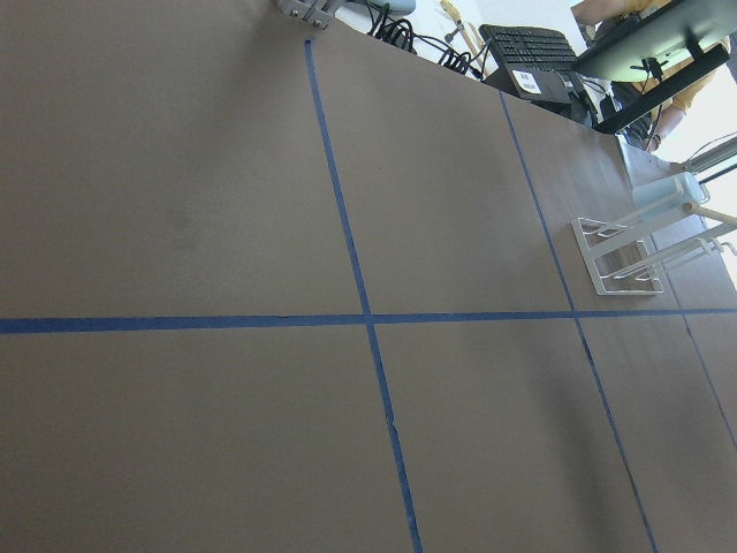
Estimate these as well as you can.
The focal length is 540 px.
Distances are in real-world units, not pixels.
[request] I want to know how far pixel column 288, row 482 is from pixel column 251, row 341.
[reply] Approximately 4.5 in
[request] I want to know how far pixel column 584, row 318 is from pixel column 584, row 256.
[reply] Approximately 4.8 in
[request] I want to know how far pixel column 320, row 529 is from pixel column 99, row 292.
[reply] Approximately 9.6 in
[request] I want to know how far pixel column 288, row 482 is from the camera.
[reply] Approximately 16.4 in
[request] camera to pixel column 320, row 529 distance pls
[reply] Approximately 16.4 in
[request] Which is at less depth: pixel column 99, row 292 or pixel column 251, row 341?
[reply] Pixel column 99, row 292
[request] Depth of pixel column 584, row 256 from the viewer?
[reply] Approximately 34.1 in
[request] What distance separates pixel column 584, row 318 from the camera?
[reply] Approximately 31.3 in
